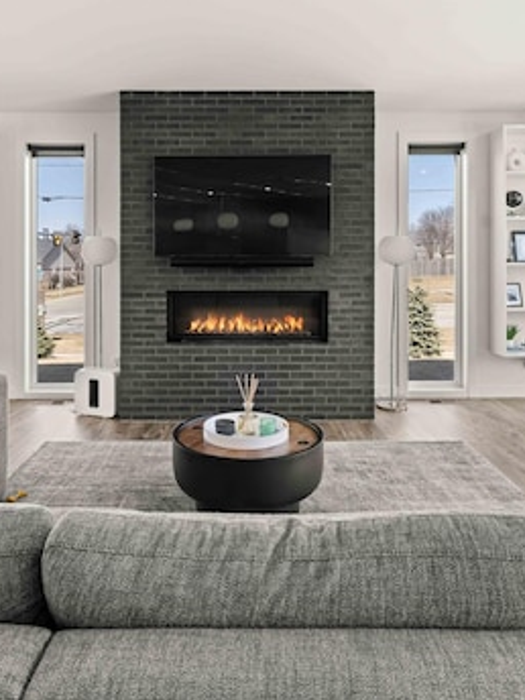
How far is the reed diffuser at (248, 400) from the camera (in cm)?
286.5
